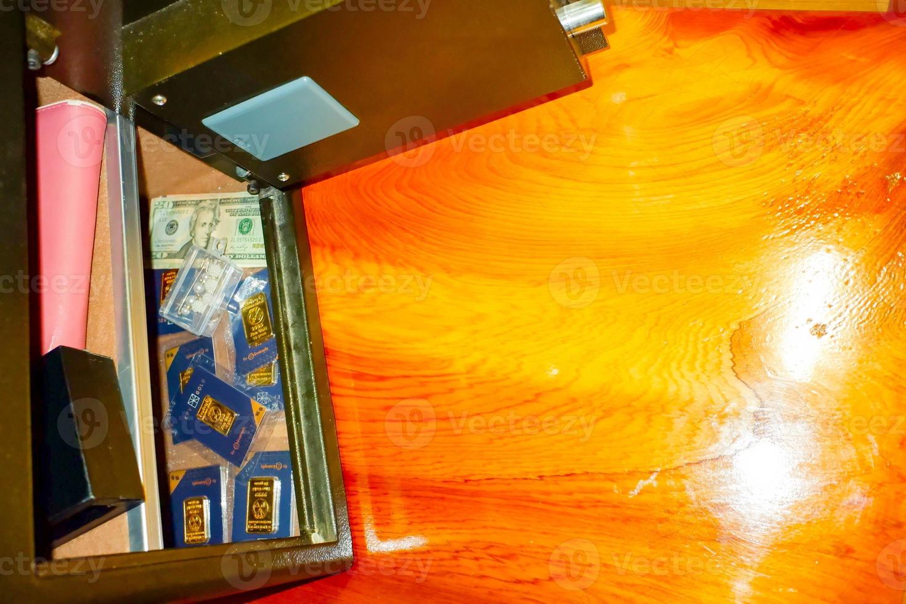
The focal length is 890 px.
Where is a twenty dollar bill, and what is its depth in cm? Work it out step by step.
Location: (206, 228)
Opposite edges: (150, 227), (261, 228)
Size in the image = √((261 − 150)² + (228 − 227)²) = 111 px
Actual size ≈ 12.1 cm
Distance from the camera = focal length × actual size ÷ size in the image = 890 × 12.1 ÷ 111 = 97.0 cm
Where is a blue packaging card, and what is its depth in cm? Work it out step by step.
Location: (216, 415)
Opposite edges: (184, 387), (251, 445)
Size in the image = √((251 − 184)² + (445 − 387)²) = 89 px
Actual size ≈ 9.4 cm
Distance from the camera = focal length × actual size ÷ size in the image = 890 × 9.4 ÷ 89 = 94.0 cm
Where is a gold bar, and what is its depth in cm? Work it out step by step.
Location: (256, 320)
Opposite edges: (256, 293), (258, 345)
Size in the image = √((258 − 256)² + (345 − 293)²) = 52 px
Actual size ≈ 5.4 cm
Distance from the camera = focal length × actual size ÷ size in the image = 890 × 5.4 ÷ 52 = 92.4 cm
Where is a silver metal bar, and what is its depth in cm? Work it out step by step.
Location: (130, 324)
Opposite edges: (116, 114), (148, 549)
Size in the image = √((148 − 116)² + (549 − 114)²) = 436 px
Actual size ≈ 38.2 cm
Distance from the camera = focal length × actual size ÷ size in the image = 890 × 38.2 ÷ 436 = 78.0 cm
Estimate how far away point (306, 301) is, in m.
0.855
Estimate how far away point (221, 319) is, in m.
0.968
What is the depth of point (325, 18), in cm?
64.2
